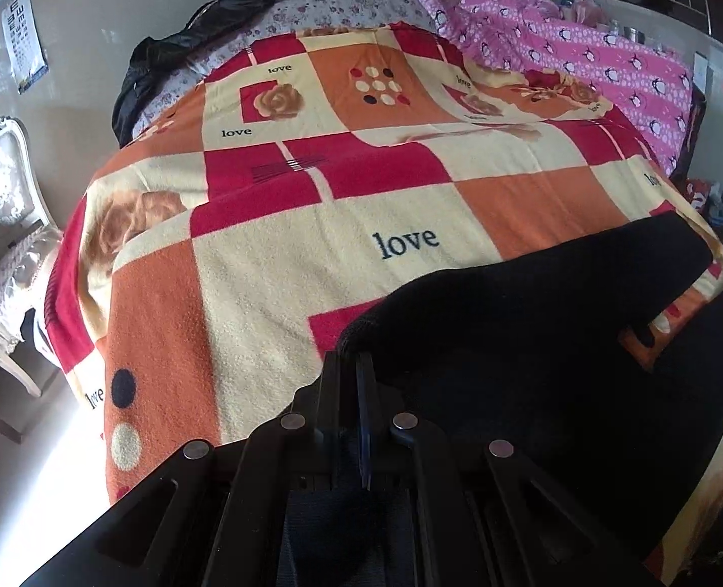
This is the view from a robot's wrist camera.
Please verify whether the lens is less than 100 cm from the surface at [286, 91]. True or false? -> true
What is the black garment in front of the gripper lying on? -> a patterned blanket
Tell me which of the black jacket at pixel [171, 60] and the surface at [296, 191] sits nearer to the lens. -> It's the surface at [296, 191].
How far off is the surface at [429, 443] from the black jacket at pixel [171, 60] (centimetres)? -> Around 97.4 cm, point to point.
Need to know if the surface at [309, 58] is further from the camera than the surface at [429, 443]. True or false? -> true
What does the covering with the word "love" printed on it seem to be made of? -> It seems to be made of soft, fleecy fabric.
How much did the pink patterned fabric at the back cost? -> The photo can't show what the pink fabric cost.
